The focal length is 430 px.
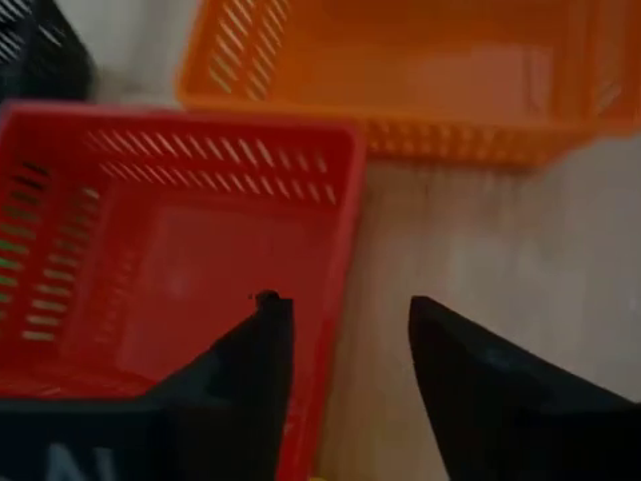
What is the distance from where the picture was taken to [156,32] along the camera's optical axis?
252 mm

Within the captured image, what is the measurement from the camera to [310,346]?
7.24 inches

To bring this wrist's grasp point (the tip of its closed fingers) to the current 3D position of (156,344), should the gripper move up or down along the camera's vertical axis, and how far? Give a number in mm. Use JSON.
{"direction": "down", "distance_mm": 27}

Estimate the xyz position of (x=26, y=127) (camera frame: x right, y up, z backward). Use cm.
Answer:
(-12.5, 4.8, -18.2)

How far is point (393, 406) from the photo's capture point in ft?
0.565

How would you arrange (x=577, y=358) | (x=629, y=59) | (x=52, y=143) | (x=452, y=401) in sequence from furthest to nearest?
1. (x=52, y=143)
2. (x=577, y=358)
3. (x=629, y=59)
4. (x=452, y=401)

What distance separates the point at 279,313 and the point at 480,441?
4.5 cm

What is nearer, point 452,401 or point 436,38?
point 452,401

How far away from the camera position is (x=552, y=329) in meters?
0.168

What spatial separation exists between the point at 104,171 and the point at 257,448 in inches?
7.39

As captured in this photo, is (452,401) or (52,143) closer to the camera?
(452,401)

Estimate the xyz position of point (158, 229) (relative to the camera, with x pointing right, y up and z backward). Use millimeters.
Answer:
(-81, 6, -215)

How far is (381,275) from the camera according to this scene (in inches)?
7.38

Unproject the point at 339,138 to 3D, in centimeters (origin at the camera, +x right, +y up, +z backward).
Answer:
(0.7, 3.5, -14.9)

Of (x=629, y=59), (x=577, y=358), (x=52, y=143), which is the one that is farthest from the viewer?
(x=52, y=143)

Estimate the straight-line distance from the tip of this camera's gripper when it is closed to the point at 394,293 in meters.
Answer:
0.078

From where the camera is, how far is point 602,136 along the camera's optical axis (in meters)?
0.135

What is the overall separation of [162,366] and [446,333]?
0.501 feet

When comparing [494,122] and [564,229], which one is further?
[564,229]

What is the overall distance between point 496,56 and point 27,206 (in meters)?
0.223

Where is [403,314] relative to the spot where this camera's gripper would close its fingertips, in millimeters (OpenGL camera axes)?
(25, -11, -72)

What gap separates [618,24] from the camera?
0.148 meters

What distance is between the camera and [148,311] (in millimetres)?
202

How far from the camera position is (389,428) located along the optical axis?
170mm

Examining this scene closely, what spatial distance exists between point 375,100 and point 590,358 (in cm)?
14.3

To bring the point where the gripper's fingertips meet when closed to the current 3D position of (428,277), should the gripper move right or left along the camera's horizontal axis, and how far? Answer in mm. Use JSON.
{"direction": "right", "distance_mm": 36}

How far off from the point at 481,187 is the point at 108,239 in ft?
0.594
